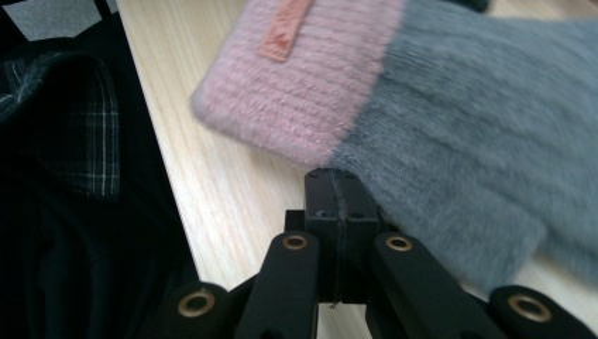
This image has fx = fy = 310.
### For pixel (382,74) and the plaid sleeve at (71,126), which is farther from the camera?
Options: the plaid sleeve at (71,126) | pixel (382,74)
the plaid sleeve at (71,126)

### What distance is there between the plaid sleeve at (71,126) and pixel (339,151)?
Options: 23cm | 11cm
23cm

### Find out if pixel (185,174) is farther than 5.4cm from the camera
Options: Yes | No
Yes

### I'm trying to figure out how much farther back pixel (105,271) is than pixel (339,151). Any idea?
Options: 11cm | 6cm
11cm

